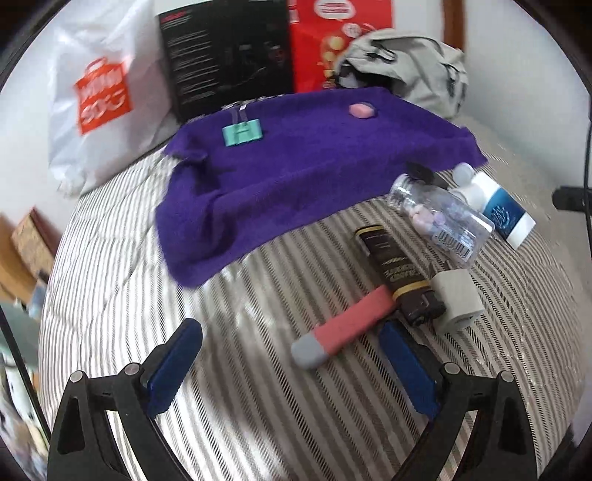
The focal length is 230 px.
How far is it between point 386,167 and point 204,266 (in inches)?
6.05

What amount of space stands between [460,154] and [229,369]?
30.1 centimetres

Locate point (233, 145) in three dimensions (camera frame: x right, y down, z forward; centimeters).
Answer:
(-7.1, -13.2, 24.2)

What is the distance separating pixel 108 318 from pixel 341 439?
17.6 cm

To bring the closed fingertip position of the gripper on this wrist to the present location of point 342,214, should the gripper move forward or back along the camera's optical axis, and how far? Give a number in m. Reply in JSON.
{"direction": "forward", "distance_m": 0.038}

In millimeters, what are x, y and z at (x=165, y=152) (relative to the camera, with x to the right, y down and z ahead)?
(-151, -124, 220)

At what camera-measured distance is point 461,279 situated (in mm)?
101

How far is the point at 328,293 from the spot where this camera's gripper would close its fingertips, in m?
0.025

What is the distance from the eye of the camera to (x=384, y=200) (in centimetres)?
17.6

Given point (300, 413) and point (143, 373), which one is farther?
point (300, 413)

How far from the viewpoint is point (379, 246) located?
0.131 metres

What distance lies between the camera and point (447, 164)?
19.5 cm

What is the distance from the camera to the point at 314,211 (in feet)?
0.527

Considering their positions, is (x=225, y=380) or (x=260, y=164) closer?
(x=225, y=380)

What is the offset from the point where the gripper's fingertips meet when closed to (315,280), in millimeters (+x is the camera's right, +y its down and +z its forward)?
(14, -20, 7)

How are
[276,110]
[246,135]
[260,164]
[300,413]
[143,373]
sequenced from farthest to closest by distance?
1. [276,110]
2. [246,135]
3. [260,164]
4. [300,413]
5. [143,373]

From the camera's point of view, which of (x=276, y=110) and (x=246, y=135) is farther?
(x=276, y=110)

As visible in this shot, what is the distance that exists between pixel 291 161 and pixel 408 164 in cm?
11.3

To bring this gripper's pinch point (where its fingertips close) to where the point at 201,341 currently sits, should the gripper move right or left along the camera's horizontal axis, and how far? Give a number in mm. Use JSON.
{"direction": "left", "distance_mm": 48}

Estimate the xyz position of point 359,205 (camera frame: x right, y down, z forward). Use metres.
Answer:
(0.054, -0.041, 0.173)

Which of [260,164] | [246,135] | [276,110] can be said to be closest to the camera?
[260,164]

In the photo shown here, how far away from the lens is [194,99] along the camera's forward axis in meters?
0.281

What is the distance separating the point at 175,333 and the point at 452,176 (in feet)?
0.936

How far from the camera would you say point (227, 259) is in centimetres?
14.8

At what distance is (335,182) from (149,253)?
0.518 feet

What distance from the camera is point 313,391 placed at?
99 mm

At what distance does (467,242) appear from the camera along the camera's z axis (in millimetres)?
119
